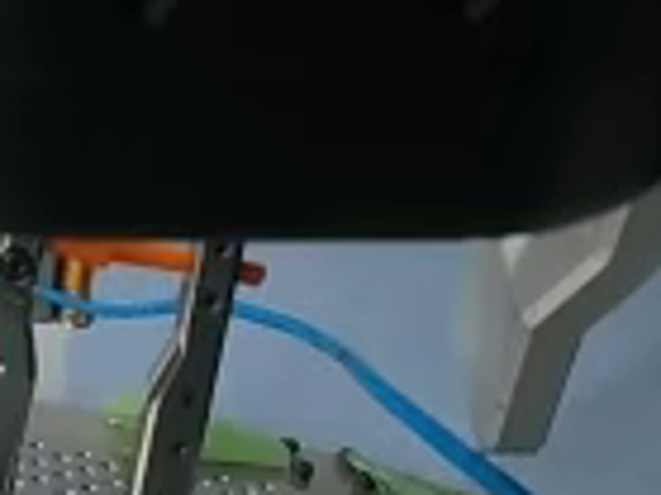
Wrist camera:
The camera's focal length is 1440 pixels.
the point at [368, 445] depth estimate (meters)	0.742
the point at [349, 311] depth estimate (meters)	0.888
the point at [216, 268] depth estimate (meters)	0.181
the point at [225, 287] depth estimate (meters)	0.183
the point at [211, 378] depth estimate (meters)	0.186
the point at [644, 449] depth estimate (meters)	0.805
